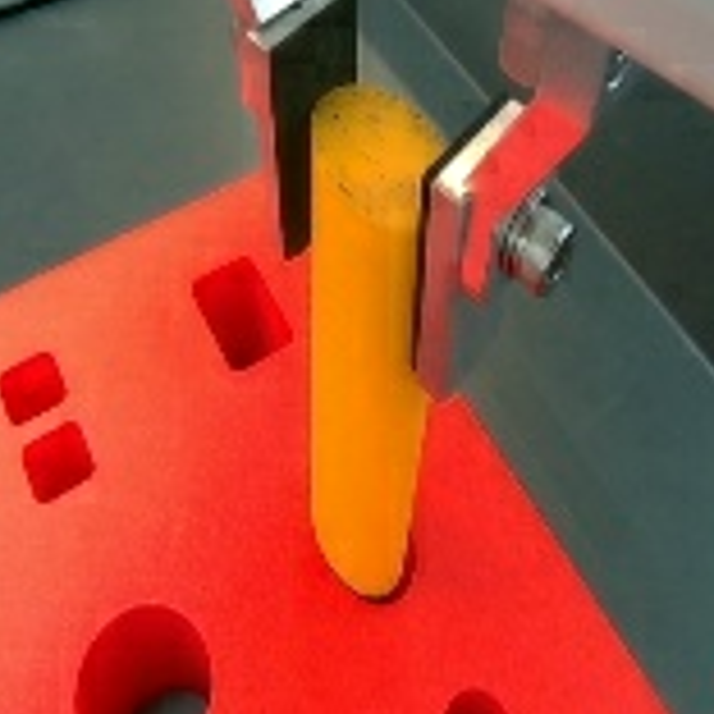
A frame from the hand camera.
**Question:** Find the distance between the spot at [75, 464] and the camera.
**Answer:** About 0.227 m.

**Question:** Find the distance between the spot at [139, 313] and the camera.
**Answer:** About 0.243 m.

**Question:** Find the distance between the spot at [560, 711] and the camera.
**Answer:** About 0.187 m.

